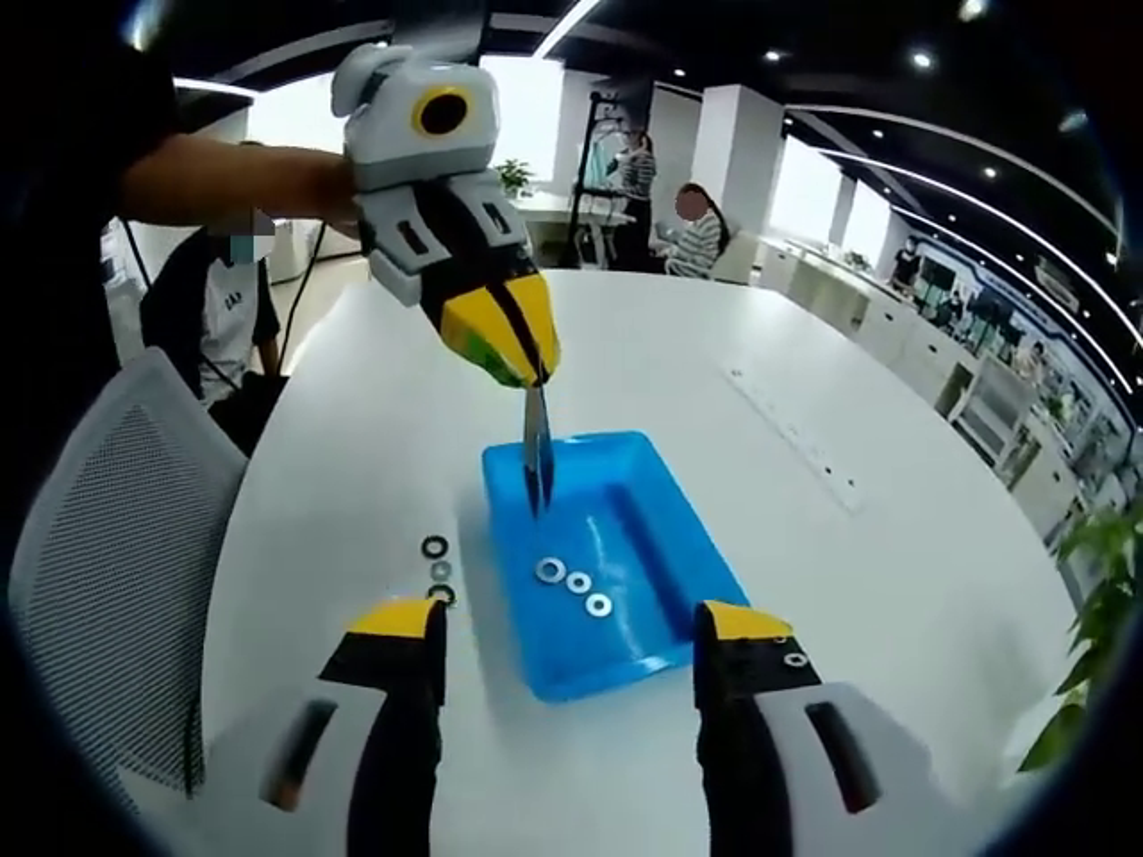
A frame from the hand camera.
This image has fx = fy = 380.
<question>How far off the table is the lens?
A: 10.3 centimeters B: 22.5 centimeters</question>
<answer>B</answer>
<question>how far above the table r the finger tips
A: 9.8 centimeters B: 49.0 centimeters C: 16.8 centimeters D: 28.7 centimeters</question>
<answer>A</answer>
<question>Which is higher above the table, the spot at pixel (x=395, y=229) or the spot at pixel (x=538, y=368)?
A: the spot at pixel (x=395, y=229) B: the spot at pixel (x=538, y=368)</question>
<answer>A</answer>
